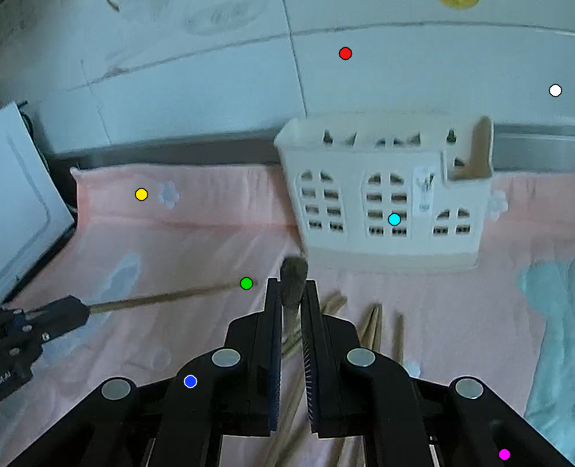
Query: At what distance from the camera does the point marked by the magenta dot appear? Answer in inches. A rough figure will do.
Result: 2
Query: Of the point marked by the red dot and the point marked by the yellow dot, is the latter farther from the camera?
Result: Yes
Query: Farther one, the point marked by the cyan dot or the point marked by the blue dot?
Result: point marked by the cyan dot
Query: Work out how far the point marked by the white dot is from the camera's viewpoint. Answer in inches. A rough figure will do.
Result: 10
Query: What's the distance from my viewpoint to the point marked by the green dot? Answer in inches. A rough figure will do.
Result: 15
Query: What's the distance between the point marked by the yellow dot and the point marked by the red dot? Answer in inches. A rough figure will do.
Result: 14
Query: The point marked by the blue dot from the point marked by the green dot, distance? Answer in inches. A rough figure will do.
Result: 12
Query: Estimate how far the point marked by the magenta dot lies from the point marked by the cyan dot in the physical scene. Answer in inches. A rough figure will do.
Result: 11
